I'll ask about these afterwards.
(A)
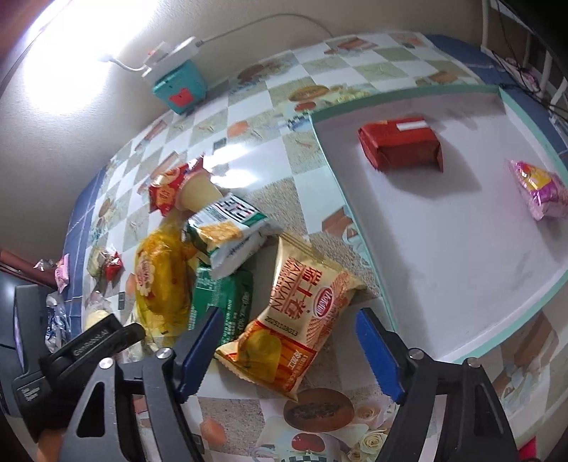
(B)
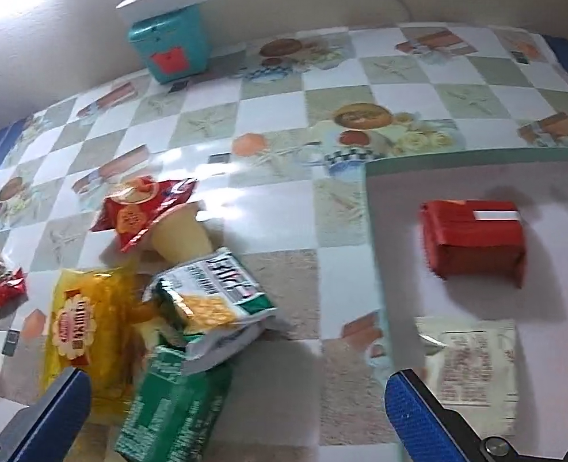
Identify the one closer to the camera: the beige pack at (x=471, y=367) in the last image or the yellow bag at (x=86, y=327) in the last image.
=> the beige pack
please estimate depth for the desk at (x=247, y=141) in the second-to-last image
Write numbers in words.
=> nine inches
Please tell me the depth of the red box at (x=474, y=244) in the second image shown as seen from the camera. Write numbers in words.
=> seven inches
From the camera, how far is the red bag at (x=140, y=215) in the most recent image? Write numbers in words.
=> nine inches
